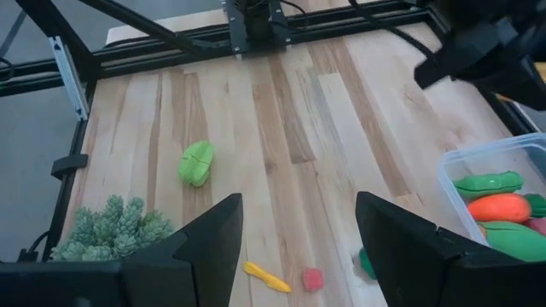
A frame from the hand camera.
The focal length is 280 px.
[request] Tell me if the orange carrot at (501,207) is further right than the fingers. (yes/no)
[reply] yes
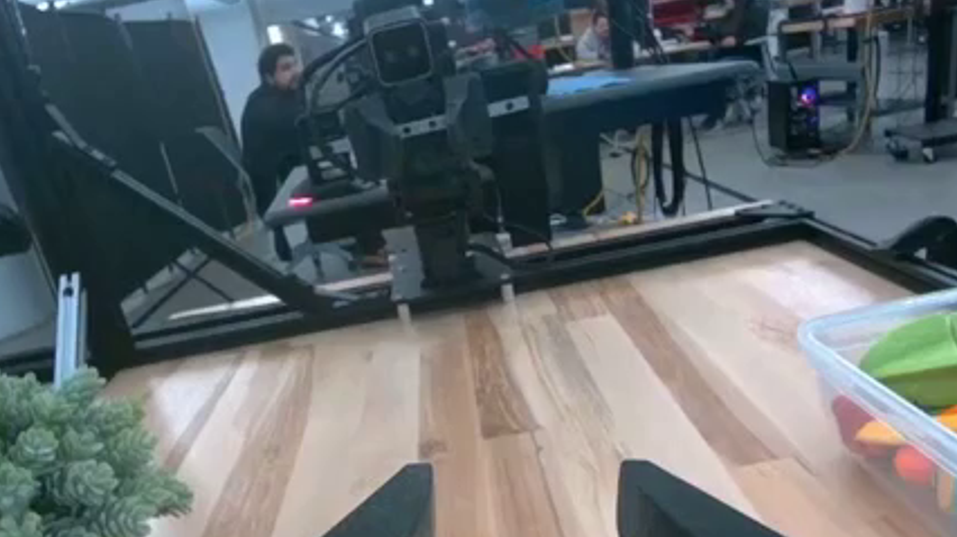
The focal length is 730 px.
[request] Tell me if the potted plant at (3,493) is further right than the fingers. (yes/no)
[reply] no
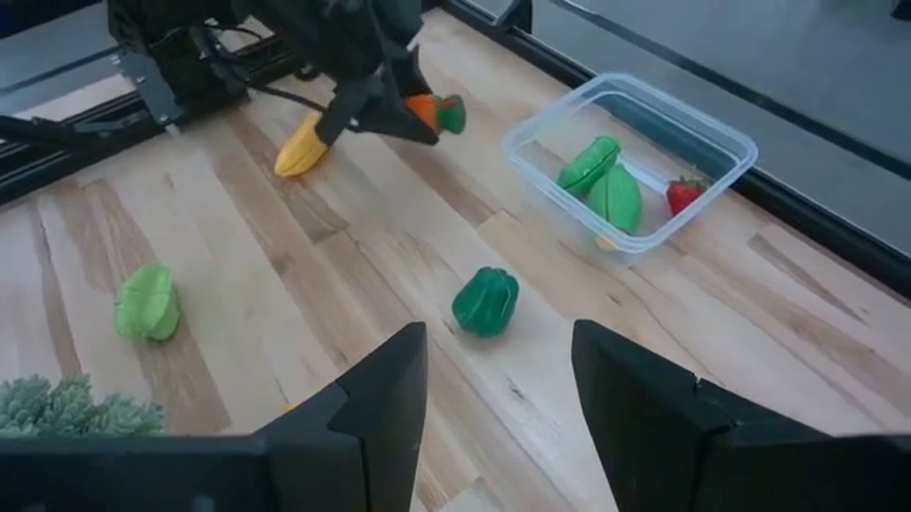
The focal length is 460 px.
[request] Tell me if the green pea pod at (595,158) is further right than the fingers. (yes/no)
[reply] yes
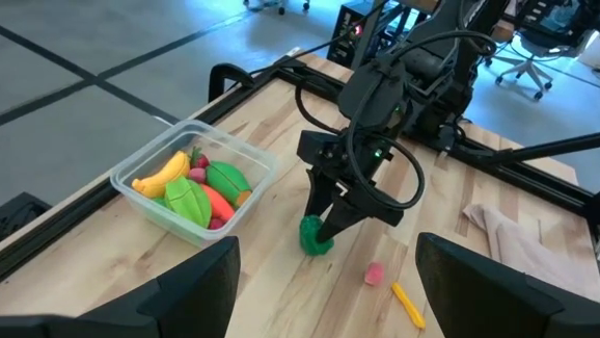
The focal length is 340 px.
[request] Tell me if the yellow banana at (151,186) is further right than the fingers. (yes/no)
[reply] no
